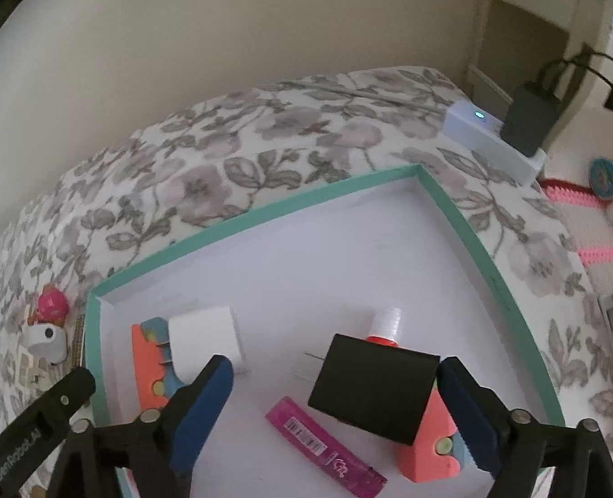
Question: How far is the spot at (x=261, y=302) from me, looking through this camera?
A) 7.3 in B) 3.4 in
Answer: A

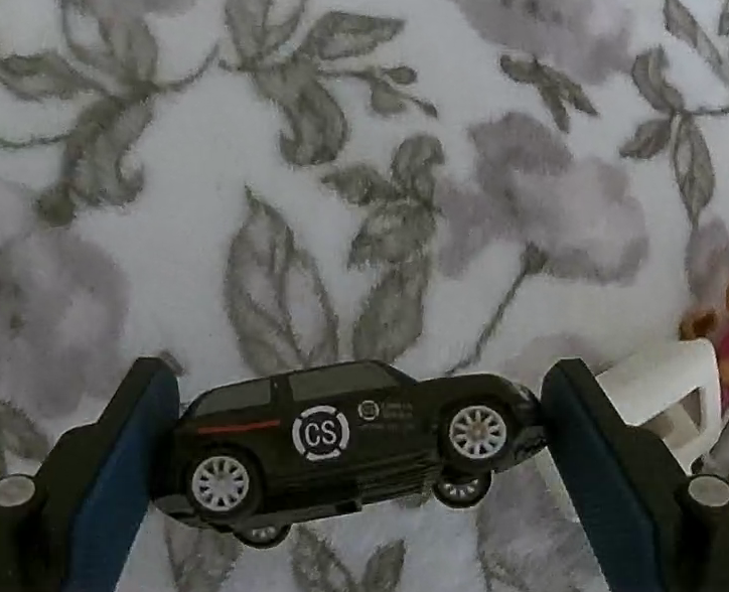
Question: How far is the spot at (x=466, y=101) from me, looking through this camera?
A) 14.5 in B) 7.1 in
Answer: B

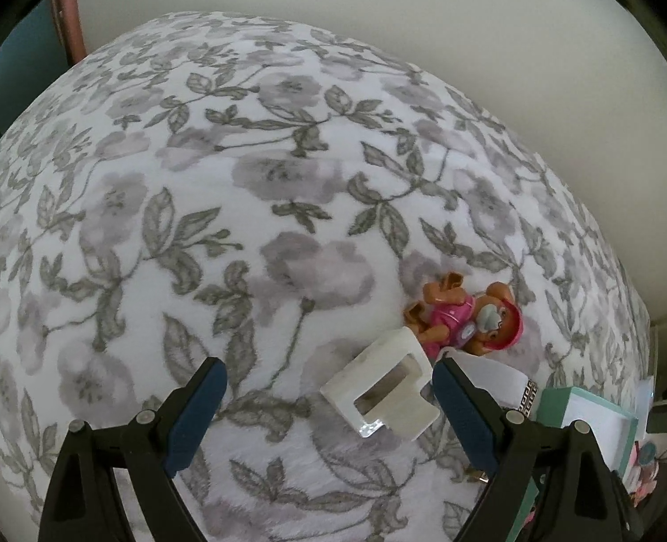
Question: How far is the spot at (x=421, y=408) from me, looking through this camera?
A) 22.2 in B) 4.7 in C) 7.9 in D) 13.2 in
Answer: B

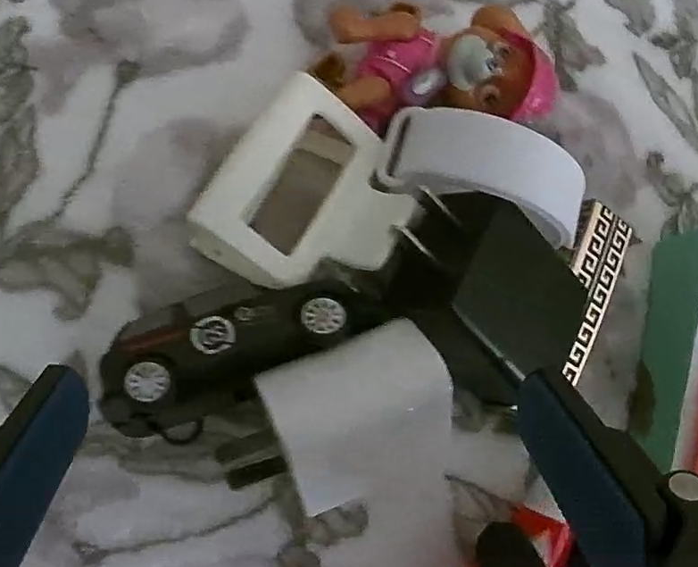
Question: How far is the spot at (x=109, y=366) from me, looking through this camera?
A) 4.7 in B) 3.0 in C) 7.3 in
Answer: A

